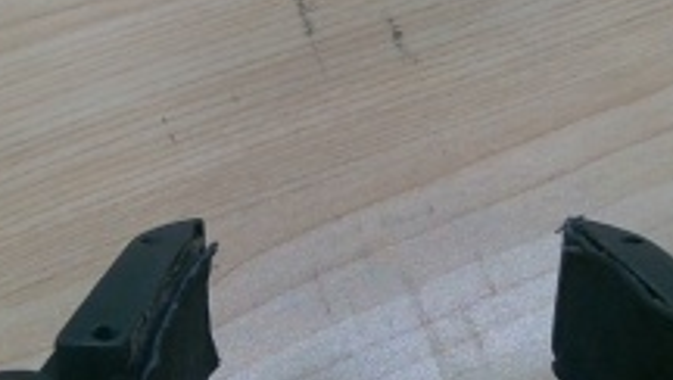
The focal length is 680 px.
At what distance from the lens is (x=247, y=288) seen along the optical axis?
0.506 feet

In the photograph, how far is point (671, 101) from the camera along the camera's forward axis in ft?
0.533

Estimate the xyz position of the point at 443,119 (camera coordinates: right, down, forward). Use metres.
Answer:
(0.026, -0.017, 0.167)

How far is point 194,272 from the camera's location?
0.298 ft

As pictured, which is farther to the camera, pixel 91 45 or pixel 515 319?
pixel 91 45

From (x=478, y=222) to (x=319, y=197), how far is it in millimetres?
37

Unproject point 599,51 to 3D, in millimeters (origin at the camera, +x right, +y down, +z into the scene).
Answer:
(65, -34, 171)

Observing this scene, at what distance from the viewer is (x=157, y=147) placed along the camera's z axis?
0.568 ft

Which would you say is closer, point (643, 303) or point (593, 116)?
point (643, 303)

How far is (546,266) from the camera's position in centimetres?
14.9

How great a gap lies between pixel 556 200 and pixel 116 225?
0.105m

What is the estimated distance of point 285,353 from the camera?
147mm

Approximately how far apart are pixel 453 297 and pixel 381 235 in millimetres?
22

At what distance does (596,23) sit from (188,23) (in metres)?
0.108

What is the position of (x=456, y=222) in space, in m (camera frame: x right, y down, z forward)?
(0.027, 0.008, 0.156)

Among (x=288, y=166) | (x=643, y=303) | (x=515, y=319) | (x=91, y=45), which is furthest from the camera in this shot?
(x=91, y=45)

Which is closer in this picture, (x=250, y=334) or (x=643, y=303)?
(x=643, y=303)

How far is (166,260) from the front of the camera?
0.285 ft

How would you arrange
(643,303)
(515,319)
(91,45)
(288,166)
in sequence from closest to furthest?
(643,303) → (515,319) → (288,166) → (91,45)

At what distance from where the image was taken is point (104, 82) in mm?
184

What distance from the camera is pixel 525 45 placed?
174mm

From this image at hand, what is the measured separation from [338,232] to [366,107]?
0.111ft

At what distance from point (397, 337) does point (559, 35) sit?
0.287ft
